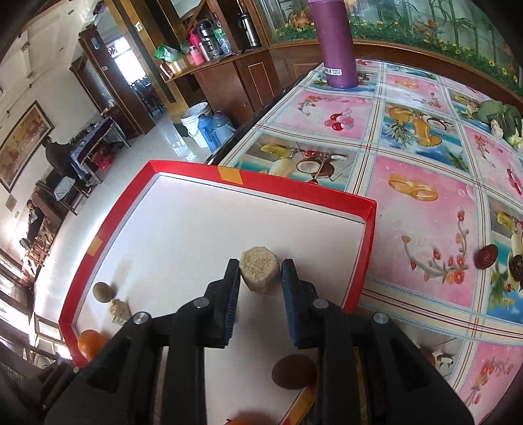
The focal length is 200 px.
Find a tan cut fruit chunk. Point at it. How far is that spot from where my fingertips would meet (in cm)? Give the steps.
Where the fingertips would meet: pixel (260, 270), depth ~ 12.9 cm
Tan cut fruit chunk: pixel (260, 274), depth ~ 11.6 cm
Ahead = object depth - fingertip depth = 11.6 - 12.9 = -1.3 cm
Right of the fingertips ~ 0.0 cm
Down from the fingertips ~ -0.2 cm
Straight-line distance = sqrt(ahead**2 + right**2 + down**2) = sqrt((-1.3)**2 + 0.0**2 + (-0.2)**2) = 1.3 cm
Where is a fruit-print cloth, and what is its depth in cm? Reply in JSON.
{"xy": [425, 183], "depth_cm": 14.3}
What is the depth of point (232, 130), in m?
1.43
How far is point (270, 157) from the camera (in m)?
0.22
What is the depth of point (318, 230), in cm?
14.8
